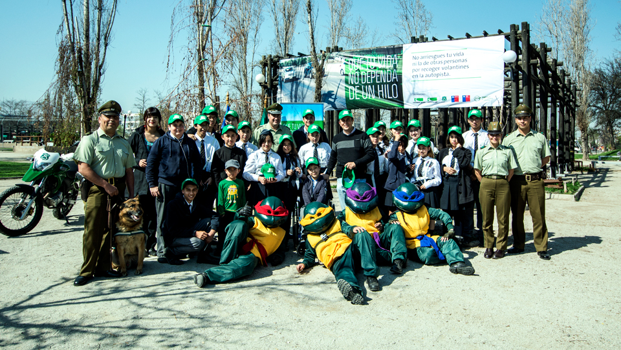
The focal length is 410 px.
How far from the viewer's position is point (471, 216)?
586cm

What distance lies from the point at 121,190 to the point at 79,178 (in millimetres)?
3329

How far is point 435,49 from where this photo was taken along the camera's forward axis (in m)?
11.2

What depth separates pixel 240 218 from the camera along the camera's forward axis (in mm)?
4961

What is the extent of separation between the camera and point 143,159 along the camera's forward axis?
5570mm

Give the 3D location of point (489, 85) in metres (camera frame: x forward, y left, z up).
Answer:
(10.56, -4.64, 2.33)

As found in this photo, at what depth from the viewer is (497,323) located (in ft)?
11.1

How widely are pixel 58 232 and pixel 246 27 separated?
73.3ft

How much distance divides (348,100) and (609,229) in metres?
7.69

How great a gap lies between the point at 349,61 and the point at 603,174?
44.3 ft

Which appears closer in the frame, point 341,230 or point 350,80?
point 341,230

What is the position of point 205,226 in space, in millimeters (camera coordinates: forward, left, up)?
(5137, 1327, -649)

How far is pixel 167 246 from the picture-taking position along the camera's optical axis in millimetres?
5137

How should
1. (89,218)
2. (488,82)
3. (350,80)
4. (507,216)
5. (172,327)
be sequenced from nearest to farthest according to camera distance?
(172,327) < (89,218) < (507,216) < (488,82) < (350,80)

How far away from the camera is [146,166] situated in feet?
16.8

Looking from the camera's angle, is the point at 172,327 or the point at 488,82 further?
the point at 488,82

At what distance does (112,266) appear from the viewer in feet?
15.5

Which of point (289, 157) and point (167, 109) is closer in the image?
point (289, 157)

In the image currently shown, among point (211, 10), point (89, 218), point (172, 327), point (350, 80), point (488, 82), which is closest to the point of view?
point (172, 327)

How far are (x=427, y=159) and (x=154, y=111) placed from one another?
389 centimetres

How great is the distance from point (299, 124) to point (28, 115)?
27.2 ft

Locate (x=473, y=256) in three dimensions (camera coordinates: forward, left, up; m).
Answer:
(5.41, -2.16, -1.08)

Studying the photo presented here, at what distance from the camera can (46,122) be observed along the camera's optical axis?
12695mm
